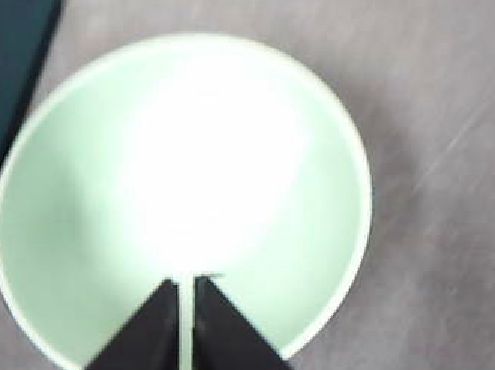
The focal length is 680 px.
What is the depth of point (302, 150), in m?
0.27
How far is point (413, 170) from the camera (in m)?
0.28
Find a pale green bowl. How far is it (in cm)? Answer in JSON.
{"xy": [192, 155], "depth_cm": 30.8}
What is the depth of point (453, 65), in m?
0.30
